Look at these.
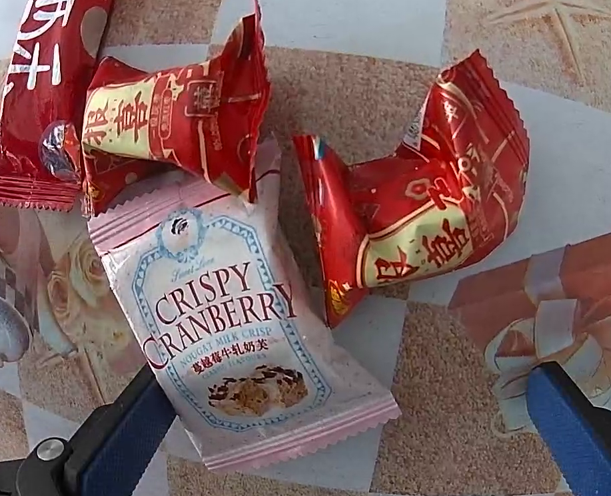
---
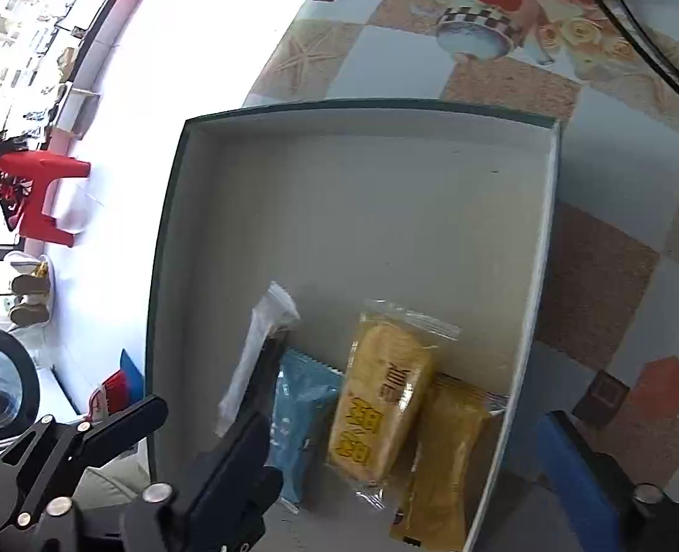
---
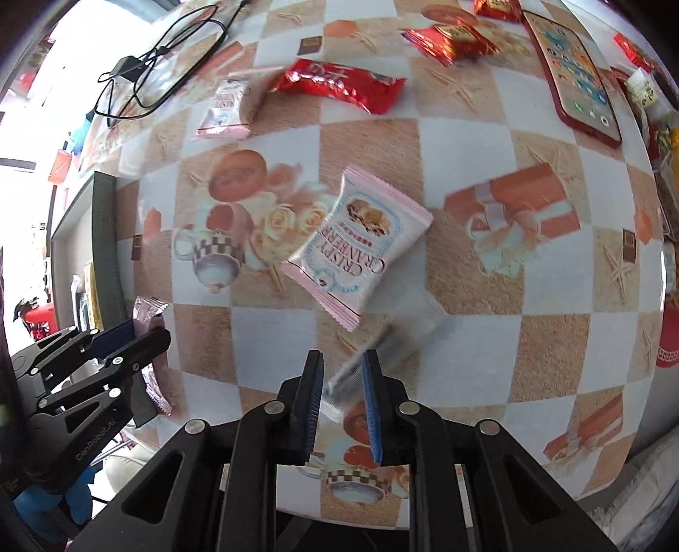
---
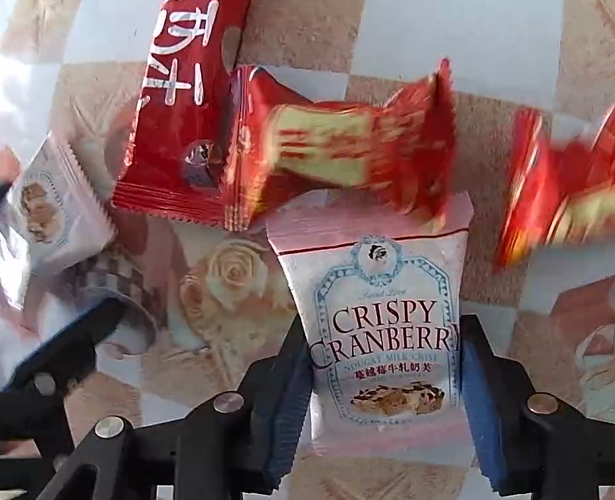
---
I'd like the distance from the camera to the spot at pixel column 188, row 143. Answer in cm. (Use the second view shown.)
22
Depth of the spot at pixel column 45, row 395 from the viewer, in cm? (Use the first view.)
23
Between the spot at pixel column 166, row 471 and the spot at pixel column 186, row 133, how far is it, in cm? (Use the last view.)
12
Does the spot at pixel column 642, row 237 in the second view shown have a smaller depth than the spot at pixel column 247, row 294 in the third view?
yes
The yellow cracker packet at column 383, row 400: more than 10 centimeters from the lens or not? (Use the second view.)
yes
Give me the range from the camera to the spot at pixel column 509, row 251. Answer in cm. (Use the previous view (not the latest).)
14
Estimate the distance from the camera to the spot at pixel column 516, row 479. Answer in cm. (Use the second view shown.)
15
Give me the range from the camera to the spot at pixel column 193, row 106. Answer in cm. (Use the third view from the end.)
124
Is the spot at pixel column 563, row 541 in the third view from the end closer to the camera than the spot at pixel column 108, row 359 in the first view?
yes
